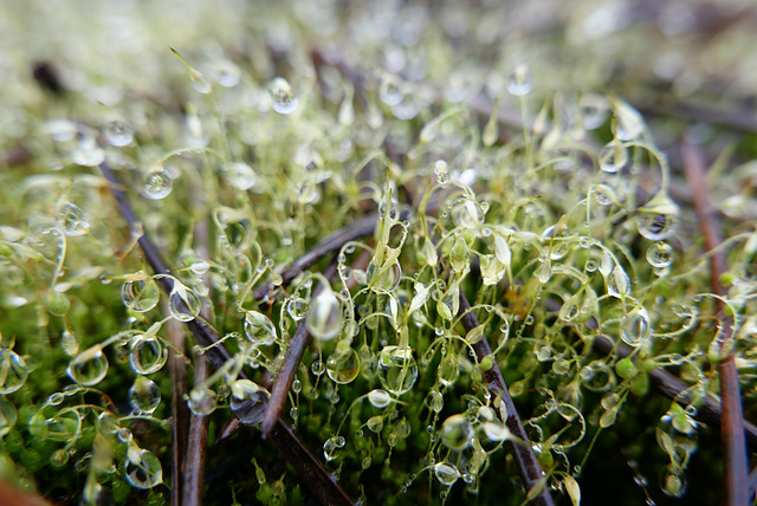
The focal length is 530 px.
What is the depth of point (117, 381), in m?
0.034
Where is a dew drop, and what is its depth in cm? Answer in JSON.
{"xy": [398, 369], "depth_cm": 3.0}
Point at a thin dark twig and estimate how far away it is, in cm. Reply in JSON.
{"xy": [290, 364], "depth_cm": 2.9}
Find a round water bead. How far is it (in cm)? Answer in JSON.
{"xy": [324, 315], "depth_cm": 2.4}
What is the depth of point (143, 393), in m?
0.030
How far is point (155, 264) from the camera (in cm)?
3.4
